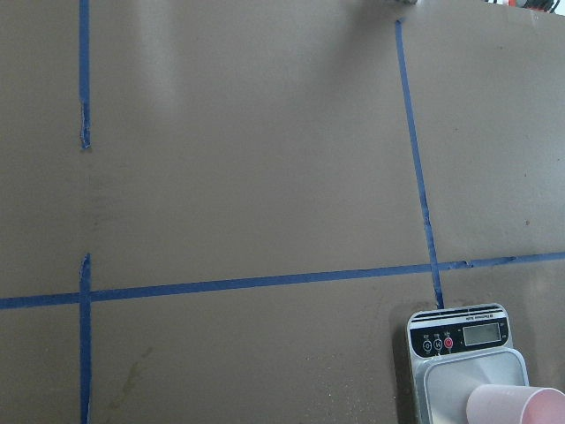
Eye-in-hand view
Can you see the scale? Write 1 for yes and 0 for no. 1
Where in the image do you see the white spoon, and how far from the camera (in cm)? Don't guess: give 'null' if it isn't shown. null
